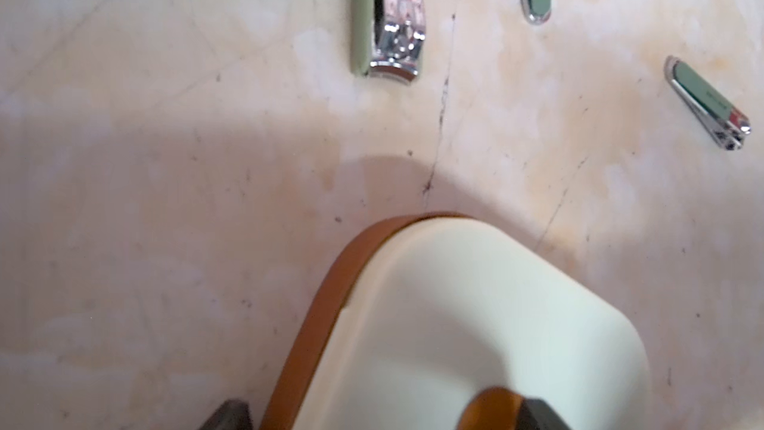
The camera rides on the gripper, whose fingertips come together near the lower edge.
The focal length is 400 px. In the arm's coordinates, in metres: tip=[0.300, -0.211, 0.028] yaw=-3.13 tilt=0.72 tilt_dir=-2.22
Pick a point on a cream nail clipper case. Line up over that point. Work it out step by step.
Cream nail clipper case: at (456, 337)
Going straight down, the gripper lands at: (380, 421)
Gap right in the picture ≈ 0.013 m
Gap up in the picture ≈ 0.019 m
Picture right, in the arm's axes = (cos(yaw), sin(yaw)) = (cos(-3.13), sin(-3.13)) = (-1.000, -0.012)
Picture up, in the arm's axes = (-sin(yaw), cos(yaw)) = (0.012, -1.000)
Move = gap right × picture right + gap up × picture up = 0.013 × (-1.000, -0.012) + 0.019 × (0.012, -1.000) = (-0.013, -0.019) m
Target = tip + move = (0.300, -0.211) + (-0.013, -0.019) = (0.287, -0.230) m
Distance to move = √((-0.013)² + (-0.019)²) = 0.023 m
Lined up already (within 0.02 m)? 0.023 ≥ 0.02, so no
